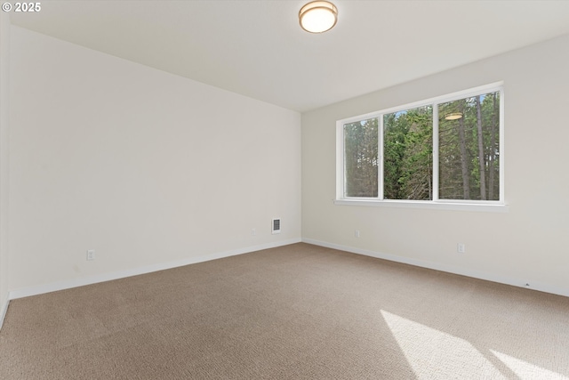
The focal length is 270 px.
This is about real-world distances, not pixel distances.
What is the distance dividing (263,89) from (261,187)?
1.67 m

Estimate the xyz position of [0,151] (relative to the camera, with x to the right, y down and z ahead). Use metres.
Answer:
(-2.38, -0.32, 2.22)

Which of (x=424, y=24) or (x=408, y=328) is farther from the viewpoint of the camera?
(x=424, y=24)

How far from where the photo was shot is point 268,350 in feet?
5.86

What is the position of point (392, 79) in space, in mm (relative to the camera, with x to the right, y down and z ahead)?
(1539, -1571, 3777)

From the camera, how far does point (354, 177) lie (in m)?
4.80

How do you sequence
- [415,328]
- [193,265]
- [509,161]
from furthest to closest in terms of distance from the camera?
[193,265] → [509,161] → [415,328]

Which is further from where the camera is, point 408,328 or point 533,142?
point 533,142

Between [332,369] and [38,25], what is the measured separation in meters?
3.95

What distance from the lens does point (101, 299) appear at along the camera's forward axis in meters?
2.61

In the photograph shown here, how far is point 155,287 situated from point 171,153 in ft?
5.77

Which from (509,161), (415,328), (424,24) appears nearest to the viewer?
(415,328)

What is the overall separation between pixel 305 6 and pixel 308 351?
269 centimetres

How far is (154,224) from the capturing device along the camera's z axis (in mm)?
3547

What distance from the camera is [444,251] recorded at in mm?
3508

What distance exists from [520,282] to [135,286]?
4.29 metres

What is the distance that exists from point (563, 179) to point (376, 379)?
2.87m

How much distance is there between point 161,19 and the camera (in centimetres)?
248

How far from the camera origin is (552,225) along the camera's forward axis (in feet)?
9.07

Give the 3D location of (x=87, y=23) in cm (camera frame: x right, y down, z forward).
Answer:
(-191, -161, 257)

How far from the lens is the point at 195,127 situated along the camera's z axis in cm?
395

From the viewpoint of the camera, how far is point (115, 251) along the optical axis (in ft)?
10.5

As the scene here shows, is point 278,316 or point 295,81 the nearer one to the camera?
point 278,316
